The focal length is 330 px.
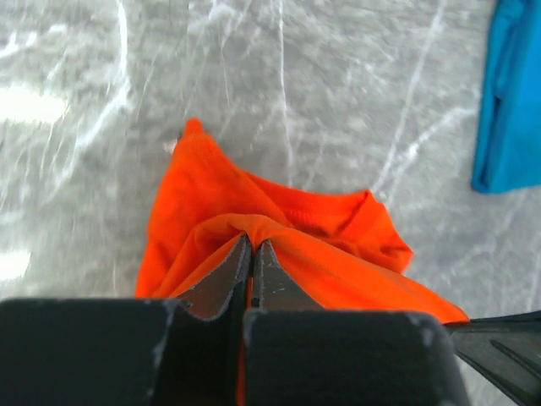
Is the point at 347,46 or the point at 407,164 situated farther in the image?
the point at 407,164

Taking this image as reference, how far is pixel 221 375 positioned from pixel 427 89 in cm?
33.7

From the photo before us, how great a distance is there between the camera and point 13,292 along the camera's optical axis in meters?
0.194

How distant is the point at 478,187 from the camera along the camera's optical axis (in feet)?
1.246

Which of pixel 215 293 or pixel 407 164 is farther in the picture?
pixel 407 164

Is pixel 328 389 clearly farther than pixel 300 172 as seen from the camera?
No

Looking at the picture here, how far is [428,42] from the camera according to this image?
1.011ft

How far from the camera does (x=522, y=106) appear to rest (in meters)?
0.359

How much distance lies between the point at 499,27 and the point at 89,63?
0.388 meters

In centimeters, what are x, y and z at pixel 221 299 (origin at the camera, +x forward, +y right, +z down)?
(7.9, -1.1, 2.3)

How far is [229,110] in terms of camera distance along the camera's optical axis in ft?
0.764

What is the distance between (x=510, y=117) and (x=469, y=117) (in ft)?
0.140

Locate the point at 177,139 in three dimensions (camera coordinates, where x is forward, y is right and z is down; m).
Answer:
(0.220, -0.061, -0.044)

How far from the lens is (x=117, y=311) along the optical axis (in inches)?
1.32

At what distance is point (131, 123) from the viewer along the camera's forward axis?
206mm

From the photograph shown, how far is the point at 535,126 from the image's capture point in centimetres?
37.8

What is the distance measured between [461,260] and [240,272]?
0.394 m

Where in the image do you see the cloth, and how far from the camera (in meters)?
(280, 237), 0.156 meters
